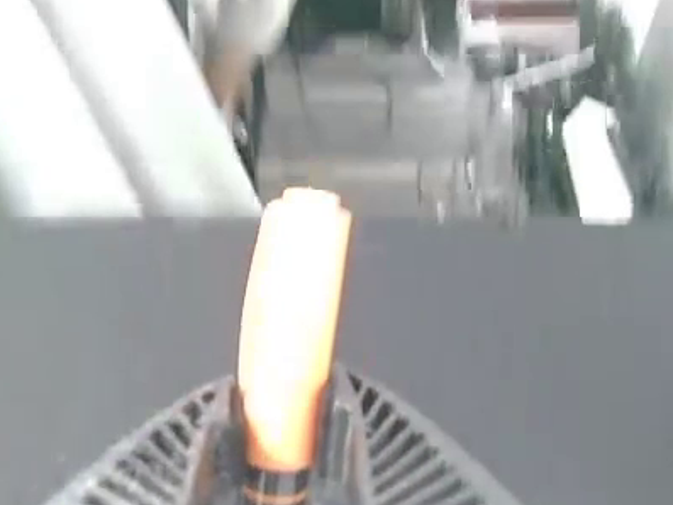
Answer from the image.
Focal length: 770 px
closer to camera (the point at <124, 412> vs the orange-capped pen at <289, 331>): The orange-capped pen at <289, 331>
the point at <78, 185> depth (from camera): 48.8 cm
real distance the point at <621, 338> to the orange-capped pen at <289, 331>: 26.6 cm
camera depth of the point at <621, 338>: 35.0 cm
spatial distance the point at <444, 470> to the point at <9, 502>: 27.7 cm
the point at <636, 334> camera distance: 35.1 cm
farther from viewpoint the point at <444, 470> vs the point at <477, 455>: The point at <477, 455>
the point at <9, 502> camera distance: 32.2 cm
